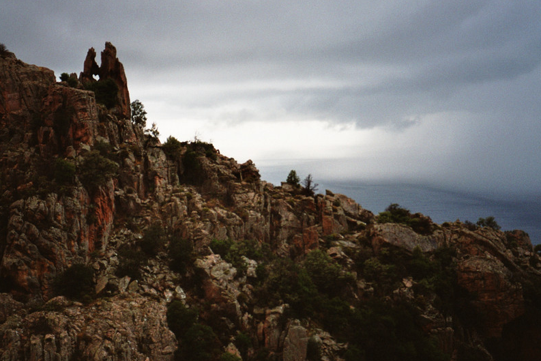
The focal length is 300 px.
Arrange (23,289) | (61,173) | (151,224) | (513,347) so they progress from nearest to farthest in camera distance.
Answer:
1. (23,289)
2. (61,173)
3. (151,224)
4. (513,347)

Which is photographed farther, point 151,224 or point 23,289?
point 151,224

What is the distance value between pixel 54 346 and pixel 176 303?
11002 millimetres

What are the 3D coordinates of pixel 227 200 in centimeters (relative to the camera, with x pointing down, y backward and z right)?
(348, -5053, -749)

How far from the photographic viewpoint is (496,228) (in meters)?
72.5

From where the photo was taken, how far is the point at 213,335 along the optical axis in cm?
3067

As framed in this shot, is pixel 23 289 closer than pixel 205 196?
Yes

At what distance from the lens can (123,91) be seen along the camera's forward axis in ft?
153

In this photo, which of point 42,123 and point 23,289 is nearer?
point 23,289

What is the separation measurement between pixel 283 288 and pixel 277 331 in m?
5.12

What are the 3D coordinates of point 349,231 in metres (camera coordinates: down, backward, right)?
(9.33, -55.88, 14.30)

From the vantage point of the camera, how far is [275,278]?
38463 millimetres

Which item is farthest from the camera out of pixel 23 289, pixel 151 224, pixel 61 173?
pixel 151 224

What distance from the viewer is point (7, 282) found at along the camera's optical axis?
24.5 metres

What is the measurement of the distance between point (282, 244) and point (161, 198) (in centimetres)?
2196

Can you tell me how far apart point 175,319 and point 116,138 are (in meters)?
24.8

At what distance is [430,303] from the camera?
4208 centimetres

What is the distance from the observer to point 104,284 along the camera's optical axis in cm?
2851

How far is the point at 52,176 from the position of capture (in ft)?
98.5

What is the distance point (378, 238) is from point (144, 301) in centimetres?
3631

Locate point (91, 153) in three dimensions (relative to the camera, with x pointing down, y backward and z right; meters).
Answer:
(-3.03, -32.39, -20.52)

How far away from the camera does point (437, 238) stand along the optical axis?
5179 cm

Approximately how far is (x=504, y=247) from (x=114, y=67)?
69.6 meters
